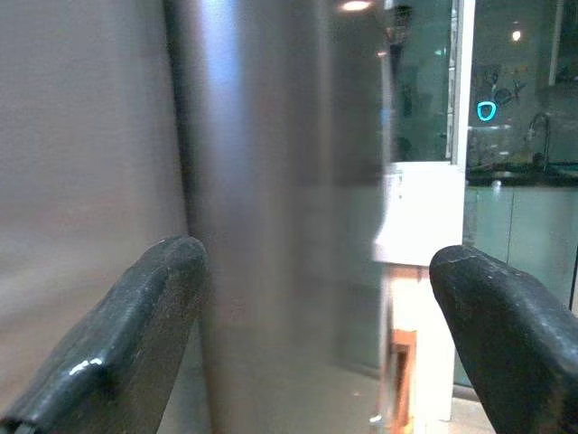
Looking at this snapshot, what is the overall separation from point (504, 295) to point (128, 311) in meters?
0.069

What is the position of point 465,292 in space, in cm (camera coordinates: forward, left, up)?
(8.2, -3.9, -1.6)

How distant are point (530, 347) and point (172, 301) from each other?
66mm

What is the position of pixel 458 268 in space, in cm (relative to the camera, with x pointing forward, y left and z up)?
(8.8, -4.0, -1.2)

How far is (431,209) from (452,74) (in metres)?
0.400

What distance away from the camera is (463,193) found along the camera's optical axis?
3.026ft

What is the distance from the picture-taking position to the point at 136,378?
0.062 metres

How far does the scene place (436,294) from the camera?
0.096 metres

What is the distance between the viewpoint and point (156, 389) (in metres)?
0.070

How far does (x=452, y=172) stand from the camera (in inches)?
36.12

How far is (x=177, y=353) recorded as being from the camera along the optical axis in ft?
0.264

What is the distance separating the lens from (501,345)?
2.71 inches

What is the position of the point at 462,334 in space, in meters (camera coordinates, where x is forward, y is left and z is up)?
(0.083, -0.039, -0.026)

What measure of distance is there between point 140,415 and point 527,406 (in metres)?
0.067

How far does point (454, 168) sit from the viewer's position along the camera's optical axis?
91.8 centimetres

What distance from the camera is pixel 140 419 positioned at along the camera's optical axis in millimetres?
65

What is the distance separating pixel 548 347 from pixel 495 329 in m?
0.013
